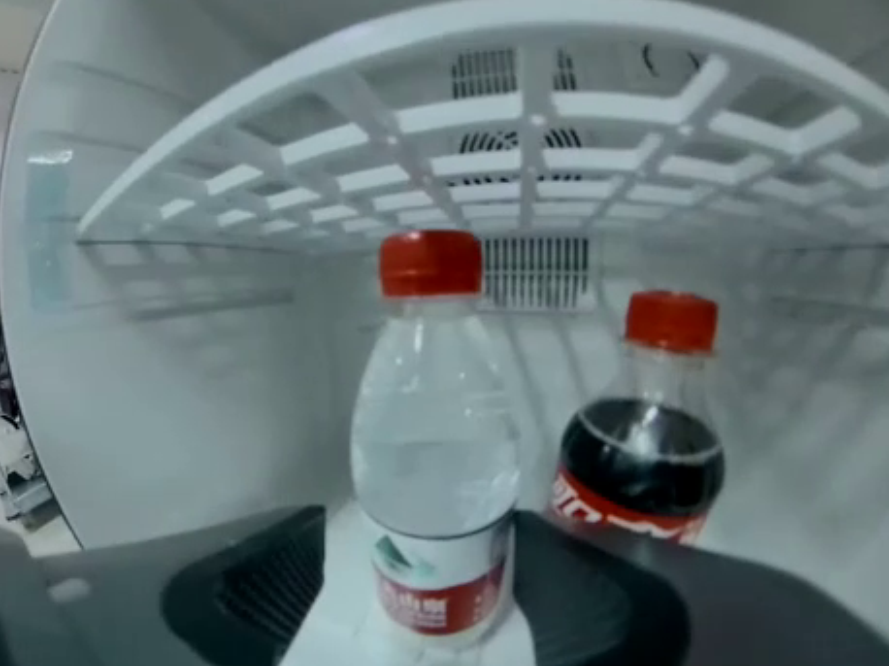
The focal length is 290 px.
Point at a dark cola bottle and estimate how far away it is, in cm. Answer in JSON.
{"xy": [641, 463], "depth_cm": 7.4}
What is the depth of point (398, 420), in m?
0.084
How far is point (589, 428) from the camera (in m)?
0.092
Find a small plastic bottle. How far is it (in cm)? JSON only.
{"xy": [435, 441], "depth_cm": 8.2}
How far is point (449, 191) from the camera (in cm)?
10.4
